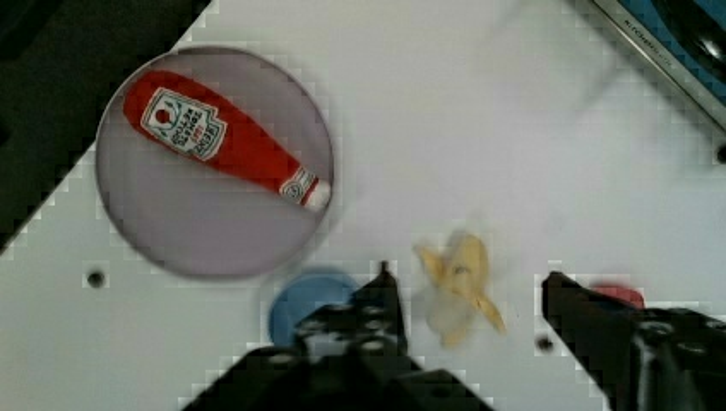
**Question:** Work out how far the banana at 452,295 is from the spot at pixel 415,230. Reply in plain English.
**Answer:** Measured in 3D, the distance from the banana at 452,295 to the spot at pixel 415,230 is 8.1 cm.

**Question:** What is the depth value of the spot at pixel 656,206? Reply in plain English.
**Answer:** In camera coordinates, the spot at pixel 656,206 has a depth of 58.0 cm.

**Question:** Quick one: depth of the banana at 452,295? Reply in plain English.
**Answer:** The distance from the camera to the banana at 452,295 is 56.9 cm.

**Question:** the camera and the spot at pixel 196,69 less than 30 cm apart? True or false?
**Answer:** false

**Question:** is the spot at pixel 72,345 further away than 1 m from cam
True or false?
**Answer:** false

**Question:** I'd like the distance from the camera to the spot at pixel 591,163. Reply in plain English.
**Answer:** The range from the camera to the spot at pixel 591,163 is 58.0 cm.

